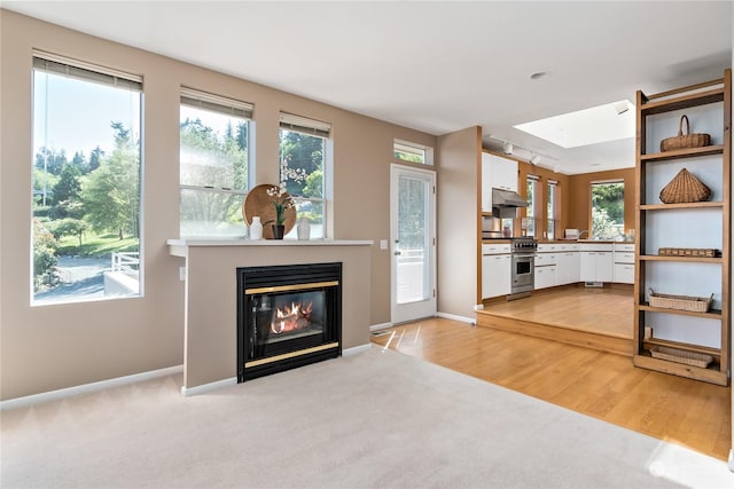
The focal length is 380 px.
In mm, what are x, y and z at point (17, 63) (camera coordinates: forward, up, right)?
(2467, 1184, -2282)

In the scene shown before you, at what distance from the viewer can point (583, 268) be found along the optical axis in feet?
24.2

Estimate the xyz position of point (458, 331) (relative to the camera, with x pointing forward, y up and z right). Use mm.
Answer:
(4523, -1044, 1092)

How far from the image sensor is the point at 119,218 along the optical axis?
116 inches

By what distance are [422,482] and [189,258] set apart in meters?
2.09

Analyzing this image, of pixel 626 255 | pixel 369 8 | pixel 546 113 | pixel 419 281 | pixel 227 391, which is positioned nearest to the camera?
pixel 369 8

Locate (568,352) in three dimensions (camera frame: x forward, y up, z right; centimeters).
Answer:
(371, -106, 198)

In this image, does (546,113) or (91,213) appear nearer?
(91,213)

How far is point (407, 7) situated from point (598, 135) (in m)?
4.57

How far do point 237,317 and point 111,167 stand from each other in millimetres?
1508

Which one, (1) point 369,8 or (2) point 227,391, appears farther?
(2) point 227,391

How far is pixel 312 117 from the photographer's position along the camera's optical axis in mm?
3982

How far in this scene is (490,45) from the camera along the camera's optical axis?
9.20 ft

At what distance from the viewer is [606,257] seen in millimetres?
7152

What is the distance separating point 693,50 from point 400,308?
3692 millimetres

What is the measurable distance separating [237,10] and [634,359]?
4134mm

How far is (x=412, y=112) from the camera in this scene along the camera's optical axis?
4359 mm

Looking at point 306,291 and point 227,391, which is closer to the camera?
point 227,391

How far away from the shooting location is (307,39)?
274 centimetres

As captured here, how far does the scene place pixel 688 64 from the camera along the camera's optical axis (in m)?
3.08

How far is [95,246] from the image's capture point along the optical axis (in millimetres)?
2848

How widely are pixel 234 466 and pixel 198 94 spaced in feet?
9.47

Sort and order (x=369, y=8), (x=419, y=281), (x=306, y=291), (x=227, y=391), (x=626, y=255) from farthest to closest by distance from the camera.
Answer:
(x=626, y=255)
(x=419, y=281)
(x=306, y=291)
(x=227, y=391)
(x=369, y=8)
